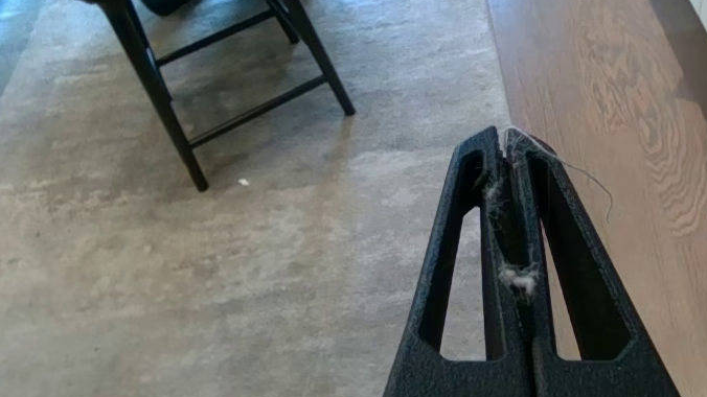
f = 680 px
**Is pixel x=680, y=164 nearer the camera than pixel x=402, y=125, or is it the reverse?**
pixel x=680, y=164

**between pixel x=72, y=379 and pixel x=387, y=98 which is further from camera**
pixel x=387, y=98

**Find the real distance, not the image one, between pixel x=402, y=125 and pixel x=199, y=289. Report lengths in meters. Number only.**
0.60

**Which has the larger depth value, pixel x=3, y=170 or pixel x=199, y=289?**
pixel x=3, y=170

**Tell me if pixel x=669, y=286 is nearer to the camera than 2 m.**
Yes.

